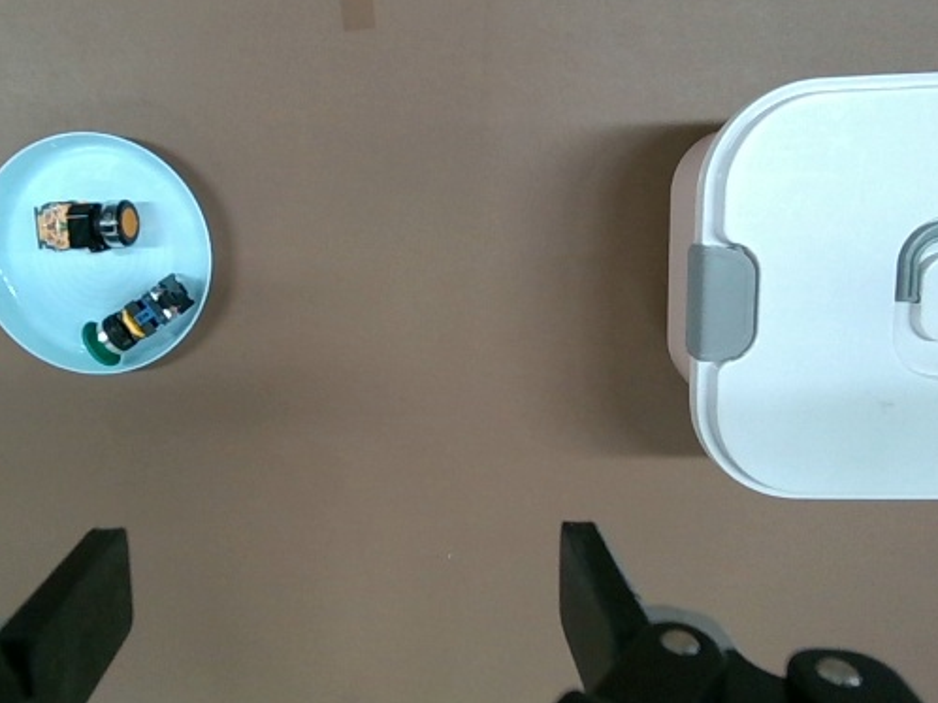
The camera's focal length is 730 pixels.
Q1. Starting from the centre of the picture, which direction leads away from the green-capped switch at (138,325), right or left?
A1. right

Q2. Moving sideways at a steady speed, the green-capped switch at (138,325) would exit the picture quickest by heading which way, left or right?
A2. left

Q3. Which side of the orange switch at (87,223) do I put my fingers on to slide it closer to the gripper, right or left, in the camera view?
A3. left

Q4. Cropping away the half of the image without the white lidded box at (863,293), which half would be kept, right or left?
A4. right

